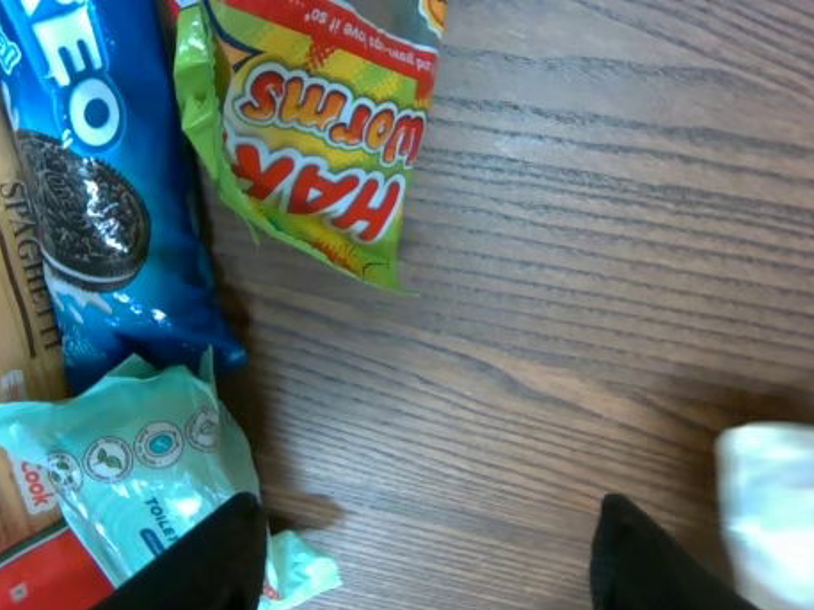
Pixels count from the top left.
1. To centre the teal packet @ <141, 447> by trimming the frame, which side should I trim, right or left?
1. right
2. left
1
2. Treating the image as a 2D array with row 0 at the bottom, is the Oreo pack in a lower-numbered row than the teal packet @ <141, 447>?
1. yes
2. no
2
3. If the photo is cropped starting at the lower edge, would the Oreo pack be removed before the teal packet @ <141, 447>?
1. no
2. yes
1
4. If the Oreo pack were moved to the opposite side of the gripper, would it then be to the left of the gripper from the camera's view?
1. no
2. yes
1
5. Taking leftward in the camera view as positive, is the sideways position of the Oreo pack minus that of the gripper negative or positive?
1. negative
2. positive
2
